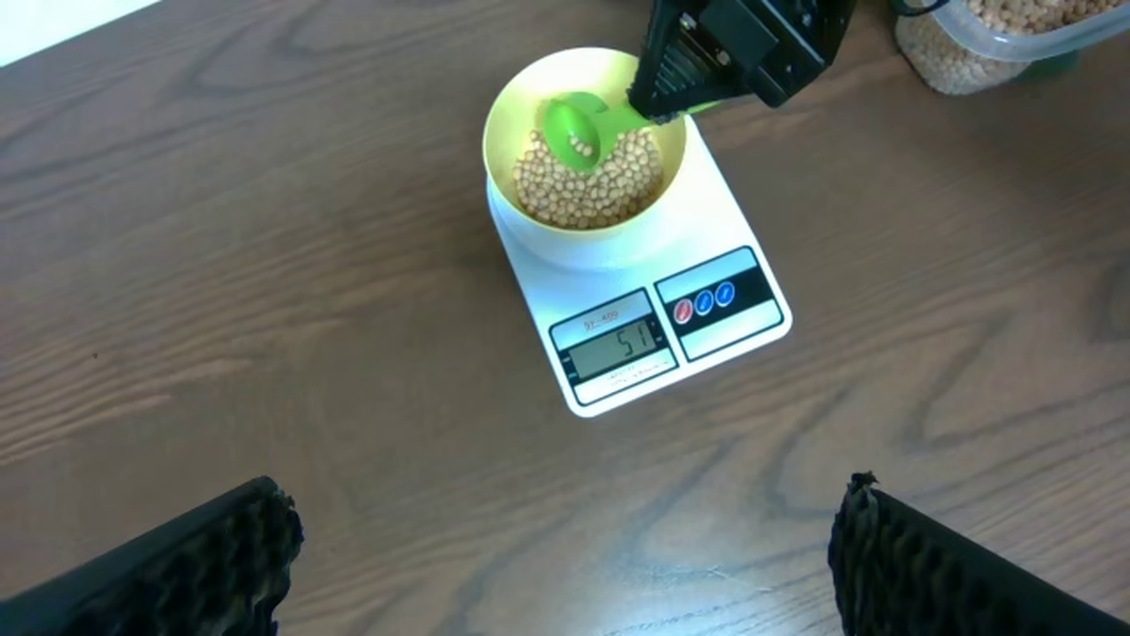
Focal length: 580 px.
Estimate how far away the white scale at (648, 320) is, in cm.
37.8
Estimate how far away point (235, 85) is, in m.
0.463
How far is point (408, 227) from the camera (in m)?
0.416
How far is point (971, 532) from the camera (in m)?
0.333
